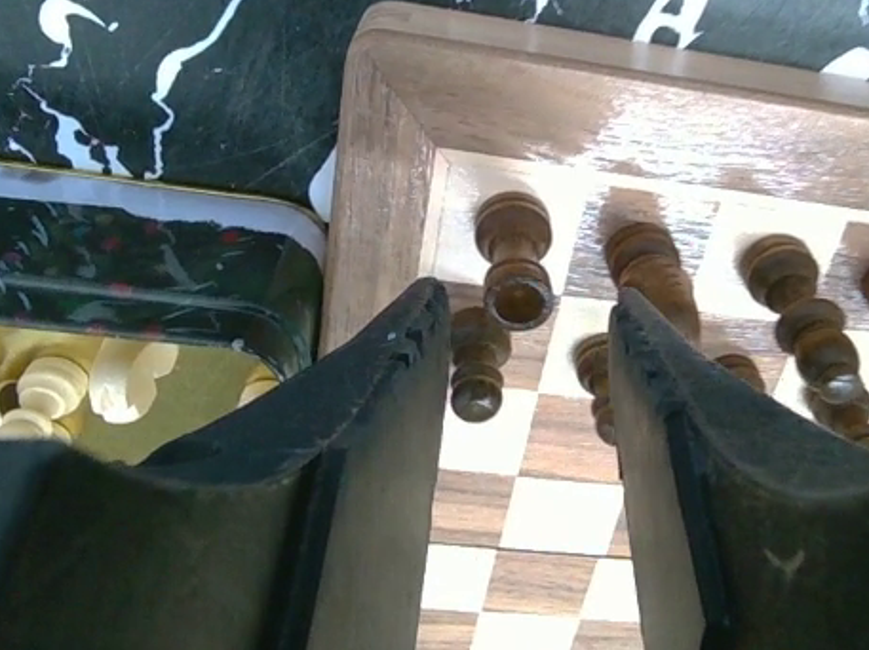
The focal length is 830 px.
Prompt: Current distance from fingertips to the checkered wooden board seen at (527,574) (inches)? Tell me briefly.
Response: About 5.1 inches from the checkered wooden board seen at (527,574).

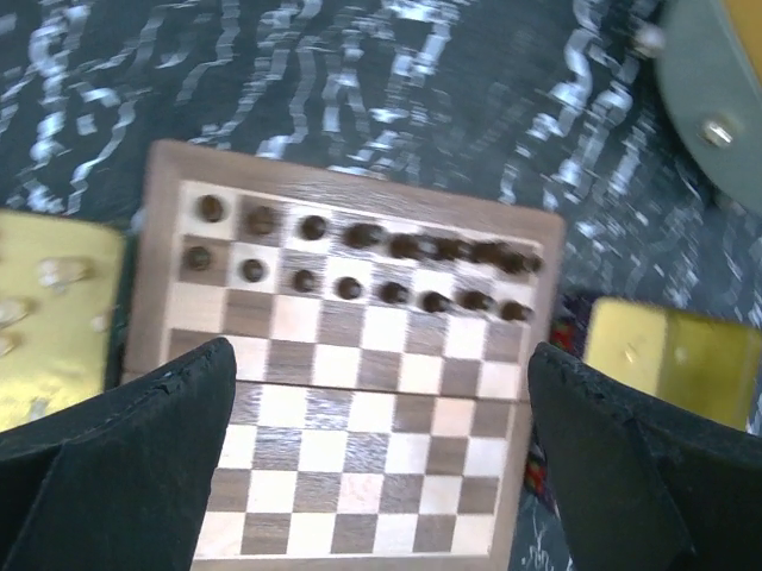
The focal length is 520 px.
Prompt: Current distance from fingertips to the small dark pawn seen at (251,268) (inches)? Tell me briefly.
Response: About 7.8 inches from the small dark pawn seen at (251,268).

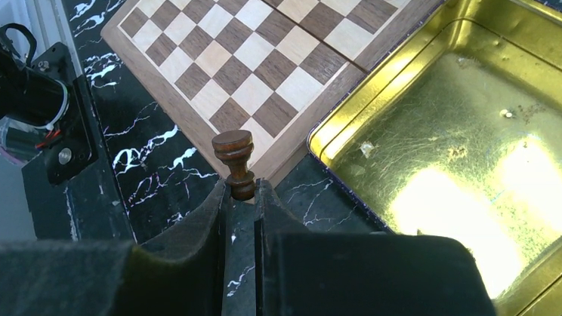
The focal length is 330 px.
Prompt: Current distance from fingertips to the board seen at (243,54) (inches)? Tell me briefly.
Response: About 7.5 inches from the board seen at (243,54).

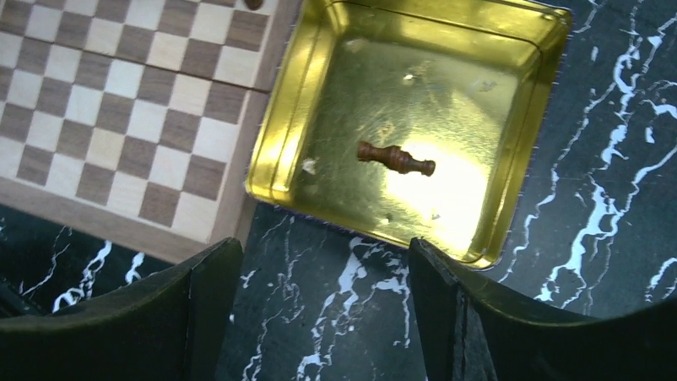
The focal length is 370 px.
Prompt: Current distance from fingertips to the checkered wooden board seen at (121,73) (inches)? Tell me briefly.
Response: About 10.1 inches from the checkered wooden board seen at (121,73).

